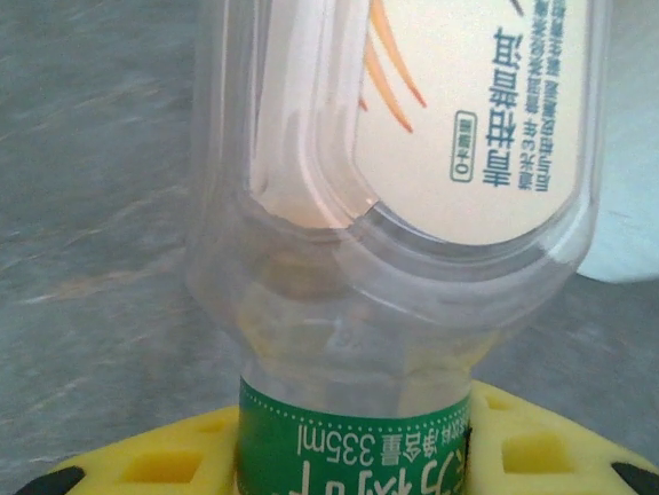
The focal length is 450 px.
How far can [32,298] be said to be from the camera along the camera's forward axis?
23.8cm

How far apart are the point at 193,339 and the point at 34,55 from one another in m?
0.195

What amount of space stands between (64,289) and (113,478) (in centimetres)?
21.4

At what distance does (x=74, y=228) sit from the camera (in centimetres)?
25.3

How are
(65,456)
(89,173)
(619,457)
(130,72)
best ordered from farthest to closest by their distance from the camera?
(130,72), (89,173), (65,456), (619,457)

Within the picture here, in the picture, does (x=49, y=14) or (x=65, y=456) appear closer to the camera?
(x=65, y=456)

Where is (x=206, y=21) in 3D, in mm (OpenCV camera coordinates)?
(-86, -159, 316)

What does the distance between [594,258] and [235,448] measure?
34.6 cm

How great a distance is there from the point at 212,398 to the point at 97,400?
2.30 inches

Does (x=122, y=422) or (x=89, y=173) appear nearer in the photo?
(x=122, y=422)

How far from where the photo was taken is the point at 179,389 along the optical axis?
0.250 meters

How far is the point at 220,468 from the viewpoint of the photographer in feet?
0.218

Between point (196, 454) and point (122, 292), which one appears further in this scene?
point (122, 292)

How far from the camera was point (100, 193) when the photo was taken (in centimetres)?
26.3

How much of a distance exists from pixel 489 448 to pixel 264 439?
1.31 inches

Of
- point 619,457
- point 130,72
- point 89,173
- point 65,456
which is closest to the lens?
point 619,457

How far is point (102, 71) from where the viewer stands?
11.08 inches

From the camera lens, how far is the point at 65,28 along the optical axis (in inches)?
11.05

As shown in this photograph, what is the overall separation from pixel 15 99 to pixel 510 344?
36.1cm

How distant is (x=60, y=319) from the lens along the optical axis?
9.44 inches

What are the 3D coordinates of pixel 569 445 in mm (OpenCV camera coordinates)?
(36, 30, 66)

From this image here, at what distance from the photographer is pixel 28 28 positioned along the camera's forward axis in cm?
27.3

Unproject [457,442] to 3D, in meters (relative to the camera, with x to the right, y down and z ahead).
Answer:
(0.019, 0.029, 0.067)
